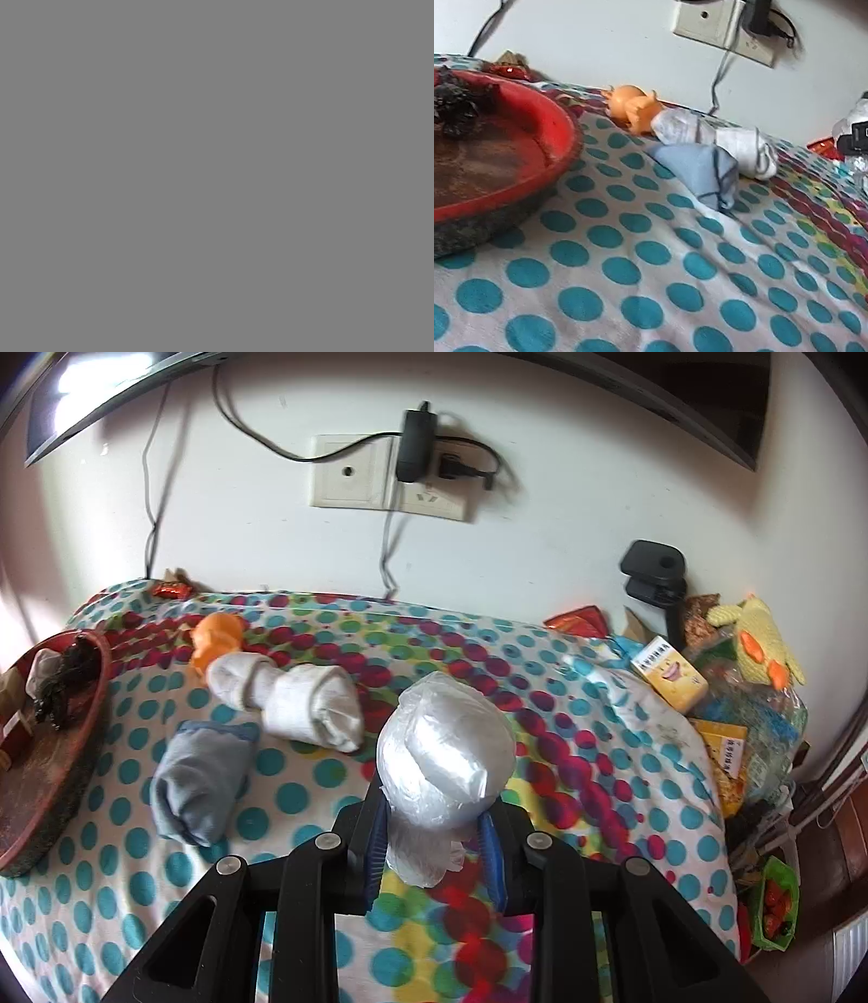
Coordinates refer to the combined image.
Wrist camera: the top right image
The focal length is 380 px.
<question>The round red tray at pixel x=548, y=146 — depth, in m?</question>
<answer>0.349 m.</answer>
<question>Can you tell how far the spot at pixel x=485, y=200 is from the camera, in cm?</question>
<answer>18.3 cm.</answer>
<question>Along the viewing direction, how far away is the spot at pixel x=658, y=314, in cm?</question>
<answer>20.4 cm.</answer>
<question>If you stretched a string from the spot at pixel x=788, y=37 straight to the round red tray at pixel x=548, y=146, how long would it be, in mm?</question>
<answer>445 mm.</answer>
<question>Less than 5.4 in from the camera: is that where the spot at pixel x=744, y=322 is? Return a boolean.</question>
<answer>False</answer>
